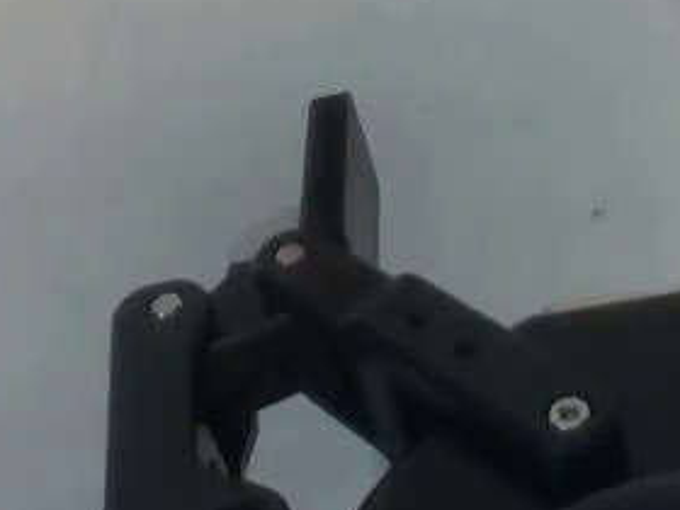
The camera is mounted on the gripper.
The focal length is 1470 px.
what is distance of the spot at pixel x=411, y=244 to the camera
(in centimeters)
41.4 centimeters
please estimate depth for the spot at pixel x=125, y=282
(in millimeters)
424 millimeters
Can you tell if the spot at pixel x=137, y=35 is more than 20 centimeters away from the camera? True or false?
true
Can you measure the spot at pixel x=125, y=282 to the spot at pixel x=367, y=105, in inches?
3.5 inches
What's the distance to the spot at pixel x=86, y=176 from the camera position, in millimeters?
403 millimeters
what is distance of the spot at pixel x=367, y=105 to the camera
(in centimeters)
38.9 centimeters
